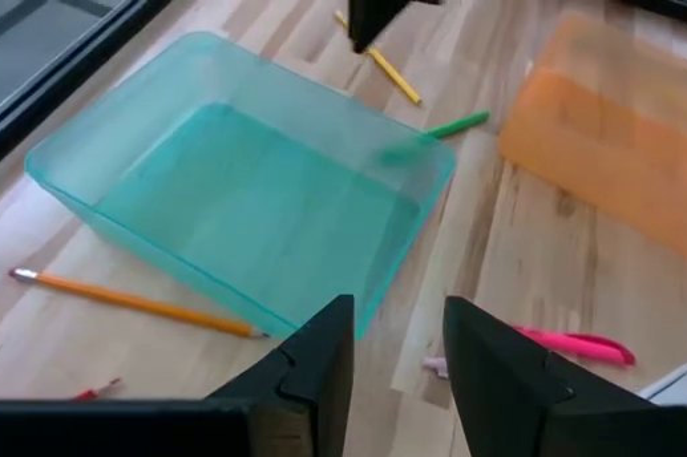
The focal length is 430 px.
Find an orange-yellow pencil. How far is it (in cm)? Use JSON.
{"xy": [138, 304], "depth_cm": 30.8}
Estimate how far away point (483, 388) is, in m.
0.080
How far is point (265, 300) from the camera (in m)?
0.325
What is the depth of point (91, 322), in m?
0.301
